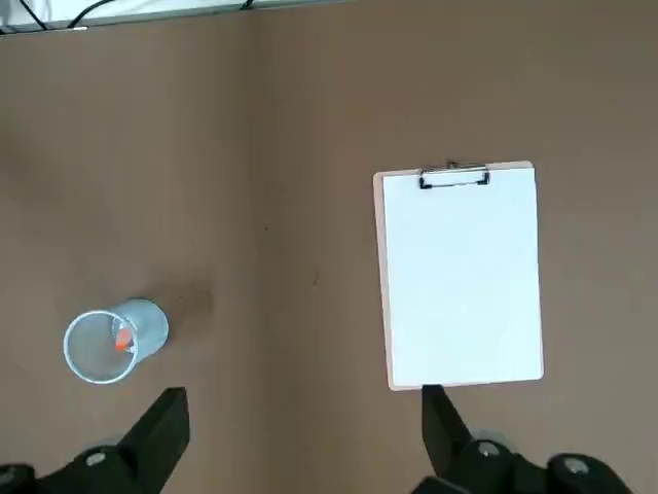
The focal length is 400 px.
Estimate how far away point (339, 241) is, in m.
0.563
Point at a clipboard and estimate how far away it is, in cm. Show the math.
Position in the image: (455, 223)
Edge pixels: (452, 161), (468, 384)
Apparent size = sqrt((468 - 452)^2 + (384 - 161)^2) = 224 px
Real size ≈ 31.9 cm
Depth = focal length * real size / apparent size = 400 * 31.9 / 224 = 57.0 cm
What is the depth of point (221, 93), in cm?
55.7
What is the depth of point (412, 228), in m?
0.561
